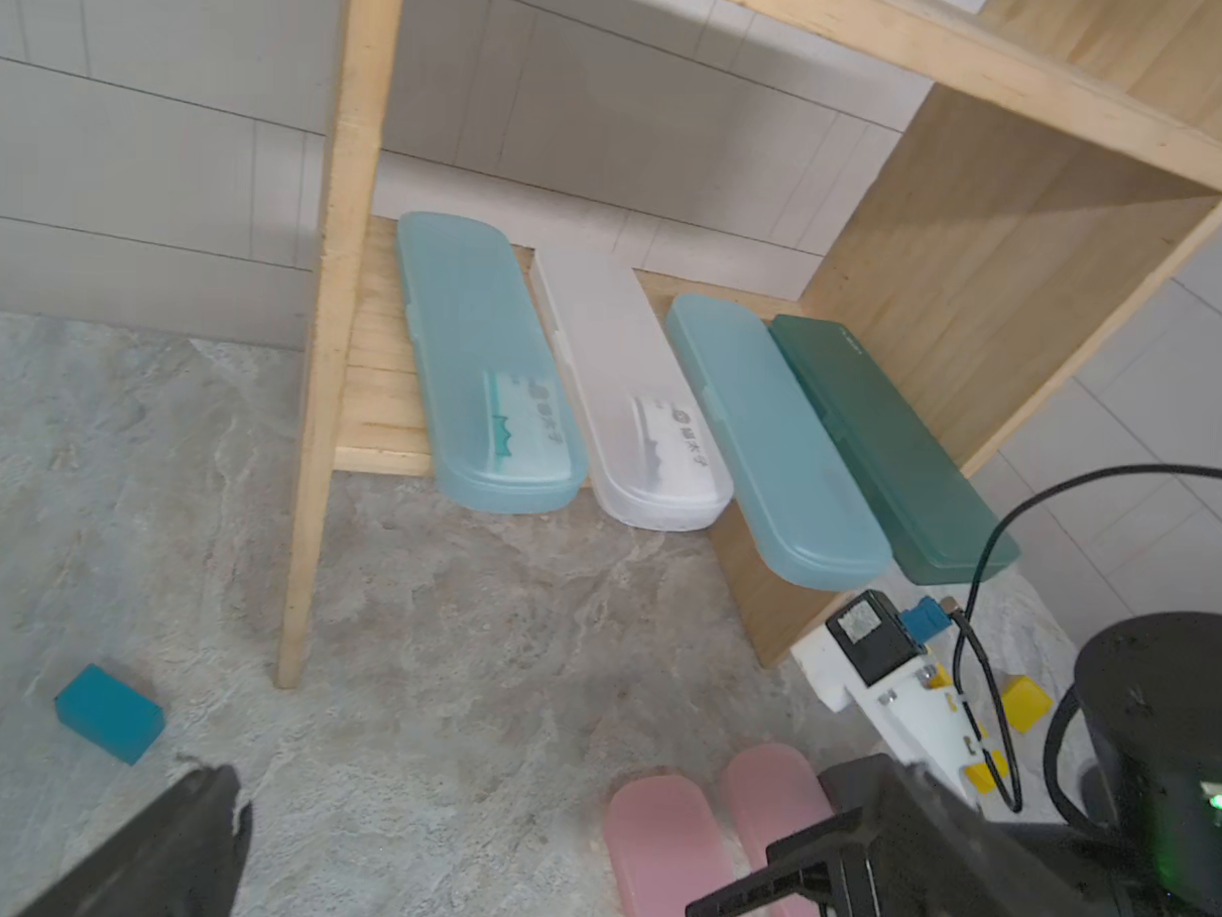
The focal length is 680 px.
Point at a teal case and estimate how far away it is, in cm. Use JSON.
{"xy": [510, 458], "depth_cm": 30.4}
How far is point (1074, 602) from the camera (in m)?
0.77
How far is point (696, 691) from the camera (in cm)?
51.8
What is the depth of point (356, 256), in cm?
23.9
